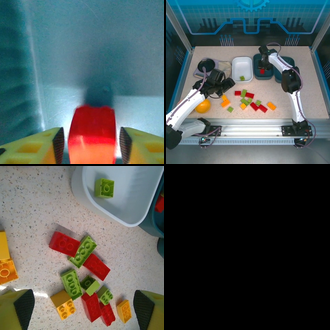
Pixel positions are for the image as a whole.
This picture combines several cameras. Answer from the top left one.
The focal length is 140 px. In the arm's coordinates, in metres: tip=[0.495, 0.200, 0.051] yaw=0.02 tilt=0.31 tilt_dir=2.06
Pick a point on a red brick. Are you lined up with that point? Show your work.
Red brick: at (91, 127)
Spot straight below the gripper: (91, 133)
Gap right in the image ≈ 0.000 m
Gap up in the image ≈ 0.008 m
Image right, in the arm's axes = (cos(yaw), sin(yaw)) = (cos(0.02), sin(0.02)) = (1.000, 0.020)
Image up, in the arm's axes = (-sin(yaw), cos(yaw)) = (-0.020, 1.000)
Move = gap right × image right + gap up × image up = 0.000 × (1.000, 0.020) + 0.008 × (-0.020, 1.000) = (0.000, 0.008) m
New position = tip + move = (0.495, 0.200) + (0.000, 0.008) = (0.495, 0.208) m
Distance to move = √(0.000² + 0.008²) = 0.008 m
Lined up (within 0.02 m)? 0.008 < 0.02, so yes
